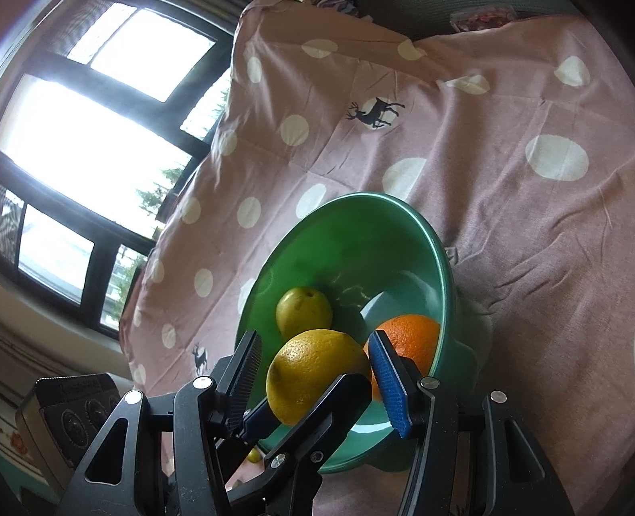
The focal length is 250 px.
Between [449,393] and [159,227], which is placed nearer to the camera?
[449,393]

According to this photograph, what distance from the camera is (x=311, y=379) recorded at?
98mm

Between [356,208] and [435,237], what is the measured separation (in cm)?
8.5

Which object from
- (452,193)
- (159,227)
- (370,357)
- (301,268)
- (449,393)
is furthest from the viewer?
(159,227)

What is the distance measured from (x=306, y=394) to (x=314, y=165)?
40.3 centimetres

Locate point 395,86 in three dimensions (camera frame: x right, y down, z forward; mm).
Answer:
(131, -292, 329)

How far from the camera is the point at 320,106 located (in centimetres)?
40.7

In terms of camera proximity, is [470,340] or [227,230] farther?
[227,230]

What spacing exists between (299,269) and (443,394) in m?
0.199

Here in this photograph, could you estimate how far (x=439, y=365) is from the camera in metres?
0.084

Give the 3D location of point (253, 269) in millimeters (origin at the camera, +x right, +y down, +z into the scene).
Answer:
(-116, 21, 442)

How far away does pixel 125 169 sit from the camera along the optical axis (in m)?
0.943

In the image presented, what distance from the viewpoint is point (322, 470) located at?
90 millimetres

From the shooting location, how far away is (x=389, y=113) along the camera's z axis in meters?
0.346

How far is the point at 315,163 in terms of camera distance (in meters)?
0.429

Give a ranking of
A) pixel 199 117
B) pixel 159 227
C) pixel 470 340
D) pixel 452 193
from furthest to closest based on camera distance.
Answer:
1. pixel 159 227
2. pixel 199 117
3. pixel 452 193
4. pixel 470 340

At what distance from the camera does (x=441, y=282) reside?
3.91 inches

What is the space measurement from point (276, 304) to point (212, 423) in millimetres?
188

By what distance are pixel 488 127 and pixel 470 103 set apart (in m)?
0.052

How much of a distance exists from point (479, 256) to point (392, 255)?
0.074 m

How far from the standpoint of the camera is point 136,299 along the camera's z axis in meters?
0.646

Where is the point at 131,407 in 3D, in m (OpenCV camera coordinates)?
(-0.061, 0.048, 0.052)

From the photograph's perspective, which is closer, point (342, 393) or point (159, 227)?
point (342, 393)
